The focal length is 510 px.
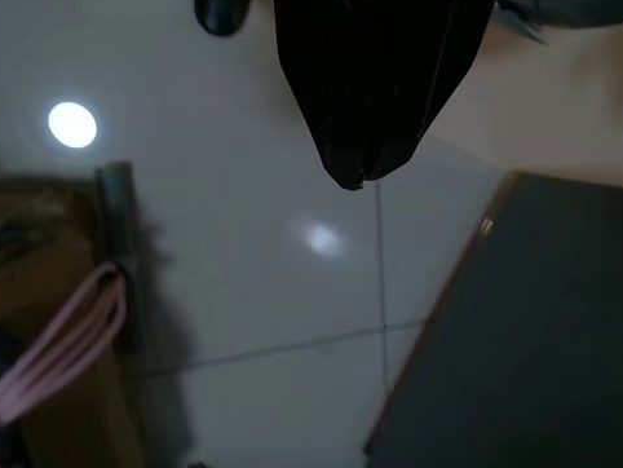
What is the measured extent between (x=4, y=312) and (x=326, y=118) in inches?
12.35

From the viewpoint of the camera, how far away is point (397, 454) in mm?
773

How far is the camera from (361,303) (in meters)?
0.807

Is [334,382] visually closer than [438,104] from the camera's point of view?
No

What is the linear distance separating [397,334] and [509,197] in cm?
28.3

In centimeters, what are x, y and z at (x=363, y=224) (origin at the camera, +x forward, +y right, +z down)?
(77.1, 7.8, -1.4)

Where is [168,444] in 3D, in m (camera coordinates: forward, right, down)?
(0.763, -0.216, 0.318)

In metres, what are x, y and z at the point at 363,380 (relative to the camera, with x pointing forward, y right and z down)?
(0.844, 0.087, 0.244)

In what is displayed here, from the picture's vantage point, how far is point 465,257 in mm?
827

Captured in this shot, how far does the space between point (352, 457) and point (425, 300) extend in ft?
0.982

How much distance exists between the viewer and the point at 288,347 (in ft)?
2.570

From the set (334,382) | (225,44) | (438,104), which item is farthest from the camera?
(334,382)

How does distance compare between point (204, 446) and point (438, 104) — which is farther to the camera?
point (204, 446)

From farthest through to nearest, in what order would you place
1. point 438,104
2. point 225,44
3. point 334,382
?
1. point 334,382
2. point 225,44
3. point 438,104

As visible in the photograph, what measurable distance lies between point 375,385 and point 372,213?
298 mm

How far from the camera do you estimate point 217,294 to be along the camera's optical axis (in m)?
0.725

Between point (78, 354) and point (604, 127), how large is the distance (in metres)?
0.869

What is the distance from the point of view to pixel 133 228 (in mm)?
655

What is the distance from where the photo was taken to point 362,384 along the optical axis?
846mm

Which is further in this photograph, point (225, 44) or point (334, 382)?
point (334, 382)

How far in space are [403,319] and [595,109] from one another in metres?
0.473

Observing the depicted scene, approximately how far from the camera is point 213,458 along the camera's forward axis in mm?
787

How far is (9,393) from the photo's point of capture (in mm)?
306
